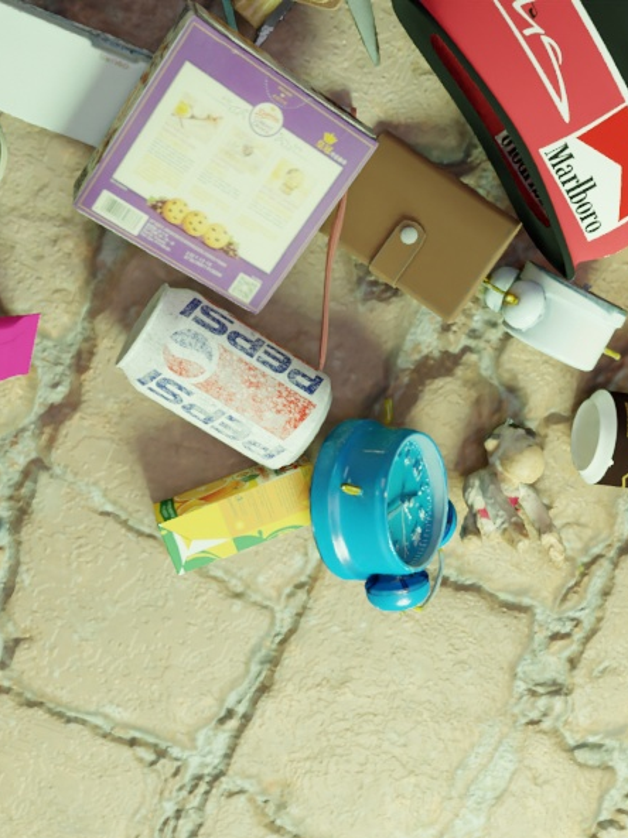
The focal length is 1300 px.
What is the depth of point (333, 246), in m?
0.895
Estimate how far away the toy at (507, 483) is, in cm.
98.0
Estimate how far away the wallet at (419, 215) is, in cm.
90.7
